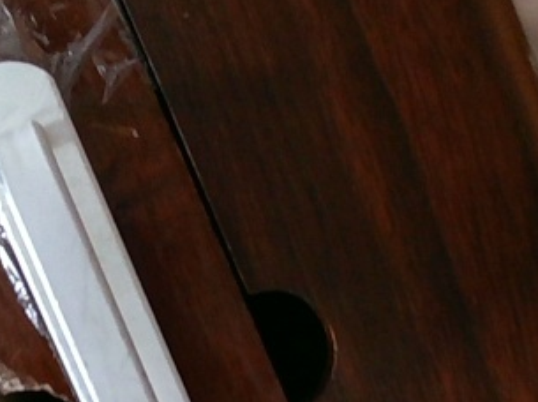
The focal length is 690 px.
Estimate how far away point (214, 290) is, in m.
0.209
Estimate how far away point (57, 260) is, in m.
0.182
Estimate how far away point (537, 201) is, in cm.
21.6
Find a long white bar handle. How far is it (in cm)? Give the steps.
Location: (29, 156)
Endpoints: (80, 401), (171, 362)
Span in the image = sqrt((171 - 80)**2 + (401 - 362)**2) = 99 px
True span ~ 2.6 cm
Distance from the camera = focal length * true span / span in the image = 690 * 2.6 / 99 = 18.1 cm
